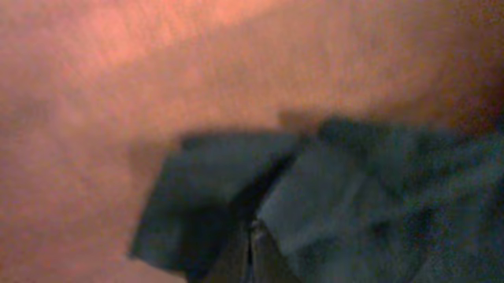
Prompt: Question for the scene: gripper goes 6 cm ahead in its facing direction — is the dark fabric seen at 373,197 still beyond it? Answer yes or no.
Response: No.

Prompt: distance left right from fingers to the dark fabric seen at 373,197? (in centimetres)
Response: Right 5.9 cm.

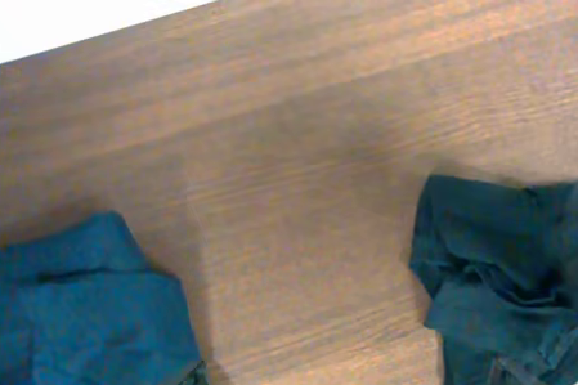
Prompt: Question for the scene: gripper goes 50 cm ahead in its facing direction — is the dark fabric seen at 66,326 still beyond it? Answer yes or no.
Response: No.

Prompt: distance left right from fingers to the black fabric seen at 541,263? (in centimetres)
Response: Right 18.0 cm.

